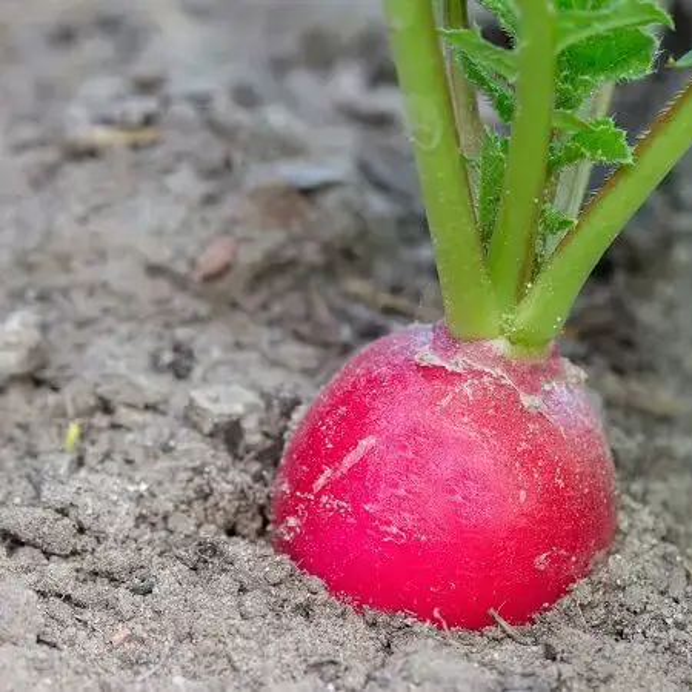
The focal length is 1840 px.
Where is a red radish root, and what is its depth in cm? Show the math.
Location: (449, 480)
Edges: (277, 483), (612, 480)
Size in pixels = √((612 - 277)² + (483 - 480)²) = 335 px
Real size ≈ 3.0 cm
Distance = focal length × real size / size in pixels = 1840 × 3.0 / 335 = 16.5 cm
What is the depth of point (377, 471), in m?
0.161
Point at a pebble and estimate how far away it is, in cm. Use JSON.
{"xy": [223, 408], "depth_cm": 18.5}
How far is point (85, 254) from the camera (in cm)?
21.1
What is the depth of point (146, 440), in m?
0.182
